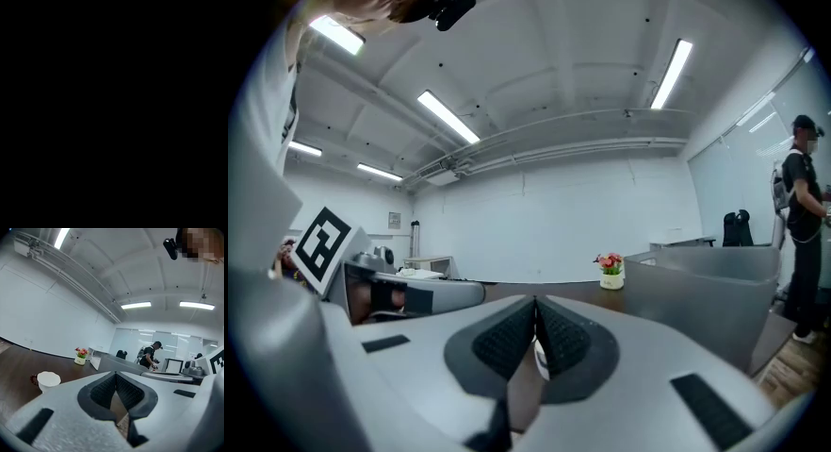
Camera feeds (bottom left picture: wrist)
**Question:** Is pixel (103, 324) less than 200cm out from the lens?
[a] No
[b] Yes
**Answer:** [a] No

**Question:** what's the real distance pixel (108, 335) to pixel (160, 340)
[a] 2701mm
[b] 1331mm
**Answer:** [a] 2701mm

